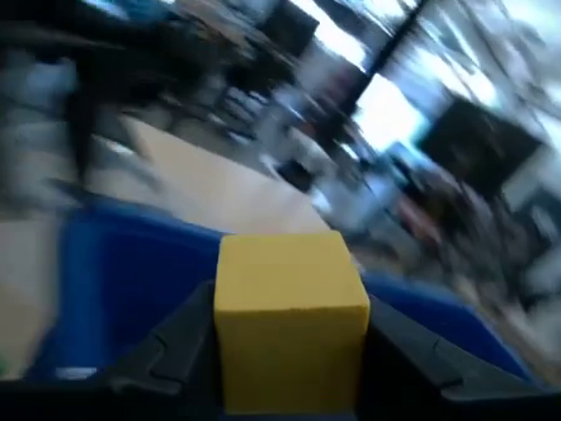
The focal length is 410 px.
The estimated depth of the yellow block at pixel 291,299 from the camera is 83 mm.
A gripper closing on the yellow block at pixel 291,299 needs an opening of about 30 mm.
